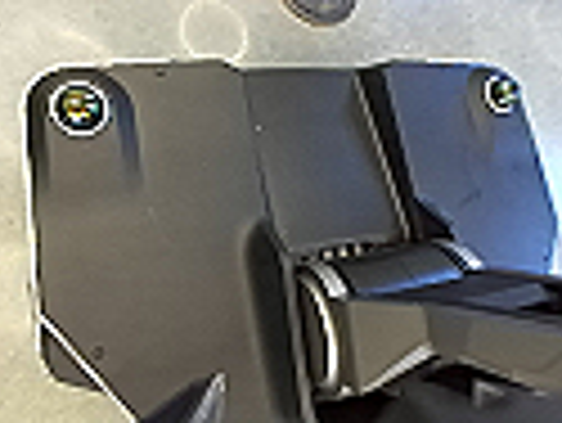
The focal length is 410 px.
Operator: Next, the distance between the spot at pixel [65, 42] and the spot at pixel [11, 344]. [cm] Digits only.
Robot: 49.5
Operator: Find the distance between the spot at pixel [200, 267] and the camera. [cm] Digits only.
Robot: 40.8
Operator: Say the depth of the spot at pixel [132, 303]. [cm] Digits only.
Robot: 38.8
Operator: Along the viewing direction, how far away is the spot at pixel [65, 177] in cm? Digits only.
Robot: 39.1
Operator: distance from camera to the spot at pixel [65, 42] in cm? Digits only.
Robot: 68.5
